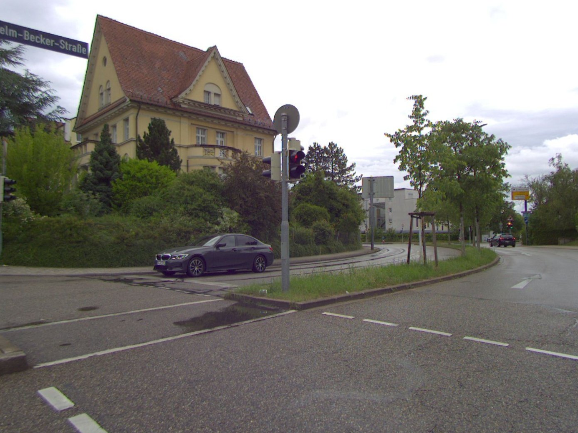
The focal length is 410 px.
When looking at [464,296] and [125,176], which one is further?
[125,176]

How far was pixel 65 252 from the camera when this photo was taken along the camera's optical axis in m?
14.8

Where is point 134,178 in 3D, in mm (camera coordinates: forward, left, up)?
(22579, 8676, 2059)

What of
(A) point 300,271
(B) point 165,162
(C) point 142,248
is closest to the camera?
(A) point 300,271

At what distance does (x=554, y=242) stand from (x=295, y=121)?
4341 cm

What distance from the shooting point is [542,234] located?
5022 centimetres

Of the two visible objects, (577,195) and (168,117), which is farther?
(577,195)

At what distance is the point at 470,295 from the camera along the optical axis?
26.7ft

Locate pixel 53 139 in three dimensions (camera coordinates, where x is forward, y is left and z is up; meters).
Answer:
(19.06, 11.26, 3.53)

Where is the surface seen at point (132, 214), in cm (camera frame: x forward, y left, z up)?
(2017, 782, 7)

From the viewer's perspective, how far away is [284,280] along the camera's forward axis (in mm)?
8176

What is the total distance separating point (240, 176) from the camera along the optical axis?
22625 millimetres

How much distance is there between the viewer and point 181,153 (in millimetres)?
31135

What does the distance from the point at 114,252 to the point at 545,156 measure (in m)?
52.2

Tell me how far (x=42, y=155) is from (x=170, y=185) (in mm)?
6092

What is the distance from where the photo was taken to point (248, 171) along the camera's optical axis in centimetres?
2232

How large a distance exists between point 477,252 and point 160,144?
19083 mm

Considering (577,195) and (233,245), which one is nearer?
(233,245)

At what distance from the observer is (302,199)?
1425 inches

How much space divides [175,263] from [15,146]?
11.3 m

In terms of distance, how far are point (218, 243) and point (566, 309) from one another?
9.80m

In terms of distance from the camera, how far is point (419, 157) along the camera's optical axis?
42.3 ft

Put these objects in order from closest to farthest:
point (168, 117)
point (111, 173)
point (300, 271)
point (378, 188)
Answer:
point (300, 271) < point (111, 173) < point (168, 117) < point (378, 188)
